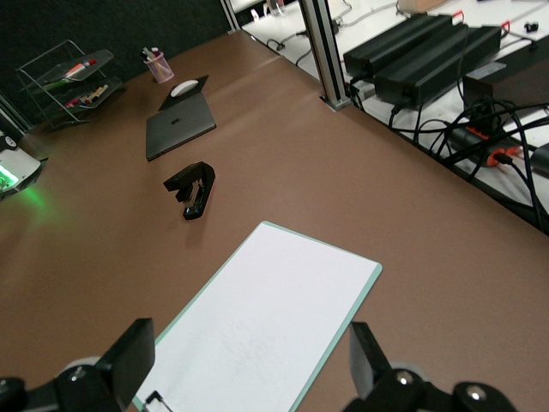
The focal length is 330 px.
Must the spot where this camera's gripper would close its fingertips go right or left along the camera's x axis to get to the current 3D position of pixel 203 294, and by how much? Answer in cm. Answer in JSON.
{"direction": "left", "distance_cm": 9.7}

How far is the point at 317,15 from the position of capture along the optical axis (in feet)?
2.14

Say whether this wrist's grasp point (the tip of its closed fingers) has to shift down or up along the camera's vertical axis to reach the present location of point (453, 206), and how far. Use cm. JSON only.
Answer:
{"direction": "up", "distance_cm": 6.1}

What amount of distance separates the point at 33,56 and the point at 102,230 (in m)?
1.30

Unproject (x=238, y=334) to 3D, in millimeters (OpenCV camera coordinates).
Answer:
(-48, 161, 422)

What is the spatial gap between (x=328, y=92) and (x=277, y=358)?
592mm

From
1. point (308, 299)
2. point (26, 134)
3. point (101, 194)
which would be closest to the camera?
point (308, 299)

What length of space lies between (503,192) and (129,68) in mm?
1750

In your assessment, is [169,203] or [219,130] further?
[219,130]

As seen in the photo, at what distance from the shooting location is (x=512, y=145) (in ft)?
1.56

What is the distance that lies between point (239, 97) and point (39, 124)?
4.267 feet

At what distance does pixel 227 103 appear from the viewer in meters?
1.01

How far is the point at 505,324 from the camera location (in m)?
0.33

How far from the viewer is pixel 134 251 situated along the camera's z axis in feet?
2.07

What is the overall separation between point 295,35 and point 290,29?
0.418 ft

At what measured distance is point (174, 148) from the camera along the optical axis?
0.90m

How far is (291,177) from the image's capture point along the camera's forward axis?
62.9 cm

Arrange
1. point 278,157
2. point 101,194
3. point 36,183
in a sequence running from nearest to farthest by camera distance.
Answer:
point 278,157
point 101,194
point 36,183

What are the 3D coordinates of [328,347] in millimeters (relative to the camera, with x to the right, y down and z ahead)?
(59, 157, 371)

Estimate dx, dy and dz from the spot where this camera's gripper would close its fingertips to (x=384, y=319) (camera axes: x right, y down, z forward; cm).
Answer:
(13.3, 6.7, 20.9)

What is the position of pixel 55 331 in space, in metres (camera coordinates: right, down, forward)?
(-0.368, 0.207, 0.547)

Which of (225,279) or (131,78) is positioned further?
(131,78)

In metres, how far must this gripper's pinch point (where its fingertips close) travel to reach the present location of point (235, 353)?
0.27

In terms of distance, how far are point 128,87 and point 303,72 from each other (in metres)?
1.04

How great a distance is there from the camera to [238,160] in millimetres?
742

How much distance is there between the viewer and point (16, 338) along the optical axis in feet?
1.86

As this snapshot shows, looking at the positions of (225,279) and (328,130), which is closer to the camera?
(225,279)
